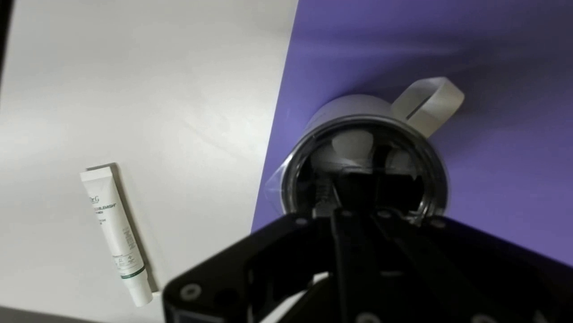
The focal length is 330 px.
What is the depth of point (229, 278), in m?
0.09
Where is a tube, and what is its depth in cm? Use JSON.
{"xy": [98, 182], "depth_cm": 30.2}
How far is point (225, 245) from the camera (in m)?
0.31
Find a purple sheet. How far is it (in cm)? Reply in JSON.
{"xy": [370, 45], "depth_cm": 23.7}
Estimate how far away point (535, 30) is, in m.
0.22
